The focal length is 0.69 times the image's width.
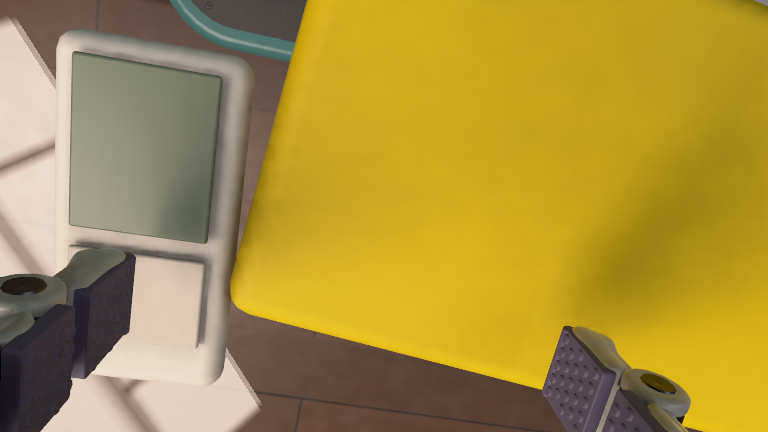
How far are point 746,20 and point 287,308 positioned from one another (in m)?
0.16

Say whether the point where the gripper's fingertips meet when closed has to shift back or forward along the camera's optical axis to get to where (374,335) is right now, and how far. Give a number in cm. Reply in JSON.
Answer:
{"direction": "forward", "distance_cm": 2.5}

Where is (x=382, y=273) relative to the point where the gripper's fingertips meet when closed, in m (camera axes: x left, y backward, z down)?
(-0.008, -0.019, -0.013)

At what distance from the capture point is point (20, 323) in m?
0.10

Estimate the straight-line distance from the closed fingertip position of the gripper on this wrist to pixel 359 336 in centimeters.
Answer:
2.7

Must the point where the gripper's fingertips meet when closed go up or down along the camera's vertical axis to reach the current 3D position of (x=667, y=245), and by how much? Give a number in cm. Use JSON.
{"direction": "up", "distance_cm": 2.1}

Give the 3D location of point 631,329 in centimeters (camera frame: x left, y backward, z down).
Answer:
(-8.2, -17.7, 3.8)

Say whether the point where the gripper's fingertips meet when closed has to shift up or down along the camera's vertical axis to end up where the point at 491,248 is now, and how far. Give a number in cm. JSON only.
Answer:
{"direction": "up", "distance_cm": 2.0}

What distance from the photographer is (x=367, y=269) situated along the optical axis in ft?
0.54

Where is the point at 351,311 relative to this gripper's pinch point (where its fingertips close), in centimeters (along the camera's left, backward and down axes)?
(0.2, -2.2, 0.0)

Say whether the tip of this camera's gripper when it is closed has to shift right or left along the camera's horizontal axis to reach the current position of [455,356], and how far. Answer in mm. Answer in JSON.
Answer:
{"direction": "right", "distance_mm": 32}

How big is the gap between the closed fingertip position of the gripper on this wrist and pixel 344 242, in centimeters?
2.7

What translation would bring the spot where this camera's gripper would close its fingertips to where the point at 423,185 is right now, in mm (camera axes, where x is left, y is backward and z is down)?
(-20, -12, -40)

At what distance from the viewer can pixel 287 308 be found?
0.17 meters

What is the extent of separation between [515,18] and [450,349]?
0.10m

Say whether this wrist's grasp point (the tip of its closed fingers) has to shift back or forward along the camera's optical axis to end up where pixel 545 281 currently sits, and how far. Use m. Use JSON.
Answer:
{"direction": "forward", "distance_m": 0.024}

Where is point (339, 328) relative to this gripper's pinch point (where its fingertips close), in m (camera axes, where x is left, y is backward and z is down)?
(0.006, -0.024, 0.005)

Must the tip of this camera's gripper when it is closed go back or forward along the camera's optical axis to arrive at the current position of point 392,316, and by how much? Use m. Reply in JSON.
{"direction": "forward", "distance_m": 0.023}

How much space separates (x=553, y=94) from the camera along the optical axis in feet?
0.50

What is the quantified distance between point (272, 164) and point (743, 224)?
14.9cm
